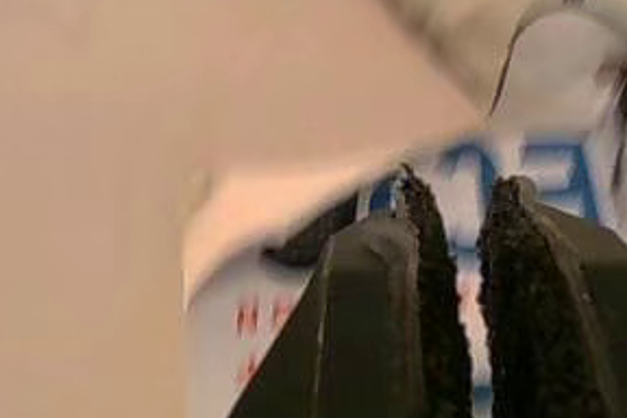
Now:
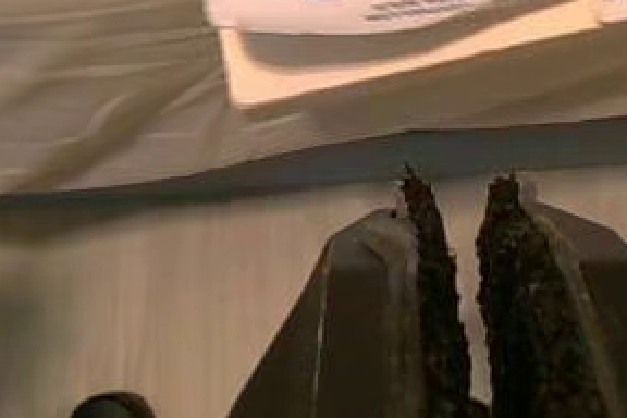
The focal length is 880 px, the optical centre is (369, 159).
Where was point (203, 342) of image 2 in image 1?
out of view
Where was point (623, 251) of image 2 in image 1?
on the gripper
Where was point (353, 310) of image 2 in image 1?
on the gripper
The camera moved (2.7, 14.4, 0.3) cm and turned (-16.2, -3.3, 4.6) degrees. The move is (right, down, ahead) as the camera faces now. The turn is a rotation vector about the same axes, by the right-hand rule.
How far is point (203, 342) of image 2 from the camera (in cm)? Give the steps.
In image 1: out of view, so can't triangulate
Depth ≈ 66.7 cm
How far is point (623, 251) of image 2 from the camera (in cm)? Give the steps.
In image 1: it moves with the camera, so can't triangulate
Depth ≈ 8.2 cm
